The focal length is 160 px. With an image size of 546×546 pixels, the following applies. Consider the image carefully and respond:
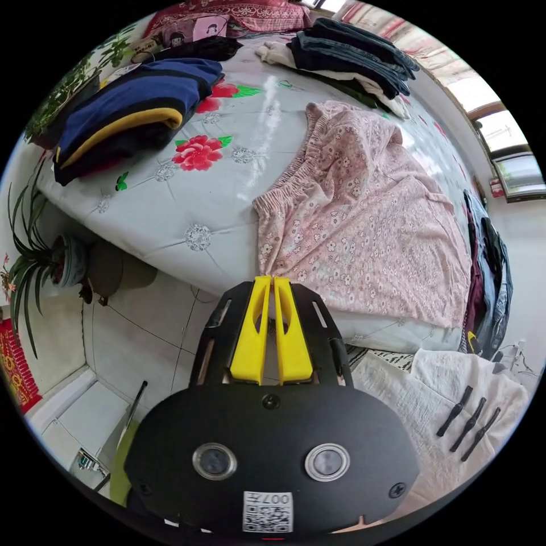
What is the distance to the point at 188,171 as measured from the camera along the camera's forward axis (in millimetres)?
176

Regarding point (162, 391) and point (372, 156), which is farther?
point (162, 391)

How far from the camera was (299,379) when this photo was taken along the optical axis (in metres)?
0.060

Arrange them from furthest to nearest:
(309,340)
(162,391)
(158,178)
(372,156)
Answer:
(162,391)
(372,156)
(158,178)
(309,340)

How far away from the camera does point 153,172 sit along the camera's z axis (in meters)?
0.163

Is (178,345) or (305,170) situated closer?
(305,170)

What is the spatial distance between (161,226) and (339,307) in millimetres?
269

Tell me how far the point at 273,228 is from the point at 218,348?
146 millimetres

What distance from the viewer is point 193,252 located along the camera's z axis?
0.182 m

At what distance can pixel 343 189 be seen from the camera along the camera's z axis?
0.192 meters

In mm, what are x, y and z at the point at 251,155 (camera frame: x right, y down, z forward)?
(-36, -181, 197)

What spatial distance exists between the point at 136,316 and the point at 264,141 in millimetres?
1189

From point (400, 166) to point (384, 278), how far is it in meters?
0.275

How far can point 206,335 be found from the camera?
0.074m

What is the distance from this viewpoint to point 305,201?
0.193 metres

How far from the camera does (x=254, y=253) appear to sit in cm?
19.4

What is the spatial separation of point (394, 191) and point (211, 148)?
0.333 metres

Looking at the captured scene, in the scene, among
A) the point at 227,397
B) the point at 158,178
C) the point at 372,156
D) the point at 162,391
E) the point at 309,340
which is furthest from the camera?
the point at 162,391

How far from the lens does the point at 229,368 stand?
62mm

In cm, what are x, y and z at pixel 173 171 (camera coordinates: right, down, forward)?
(-14.6, -15.1, 17.0)

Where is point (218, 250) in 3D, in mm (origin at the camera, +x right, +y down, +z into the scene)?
(-69, -33, 187)

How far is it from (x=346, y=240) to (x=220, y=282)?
184 mm
